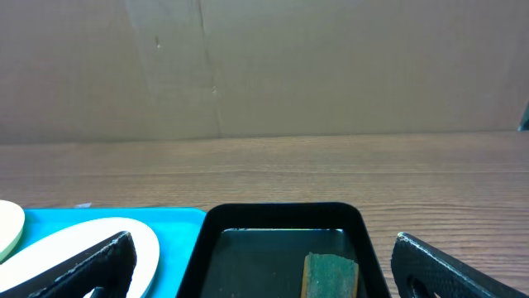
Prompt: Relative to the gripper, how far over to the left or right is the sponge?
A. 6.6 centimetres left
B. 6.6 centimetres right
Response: B

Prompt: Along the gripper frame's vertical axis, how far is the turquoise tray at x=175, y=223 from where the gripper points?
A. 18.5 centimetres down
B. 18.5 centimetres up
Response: A

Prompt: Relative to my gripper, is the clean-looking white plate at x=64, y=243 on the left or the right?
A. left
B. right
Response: A

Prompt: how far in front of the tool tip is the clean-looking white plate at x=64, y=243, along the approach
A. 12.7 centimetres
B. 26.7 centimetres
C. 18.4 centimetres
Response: C

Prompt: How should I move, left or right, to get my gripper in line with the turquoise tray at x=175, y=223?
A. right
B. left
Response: B

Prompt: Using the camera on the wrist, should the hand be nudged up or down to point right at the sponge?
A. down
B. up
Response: A

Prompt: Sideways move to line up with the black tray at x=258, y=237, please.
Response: 0.6 centimetres left

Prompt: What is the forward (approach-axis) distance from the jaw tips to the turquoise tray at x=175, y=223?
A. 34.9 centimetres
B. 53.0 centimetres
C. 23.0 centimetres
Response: C

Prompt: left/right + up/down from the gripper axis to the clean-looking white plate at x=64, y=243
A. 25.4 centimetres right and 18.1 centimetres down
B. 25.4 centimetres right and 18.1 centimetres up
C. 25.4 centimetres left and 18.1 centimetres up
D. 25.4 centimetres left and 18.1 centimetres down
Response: D

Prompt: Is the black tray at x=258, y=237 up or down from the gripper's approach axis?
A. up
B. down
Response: B

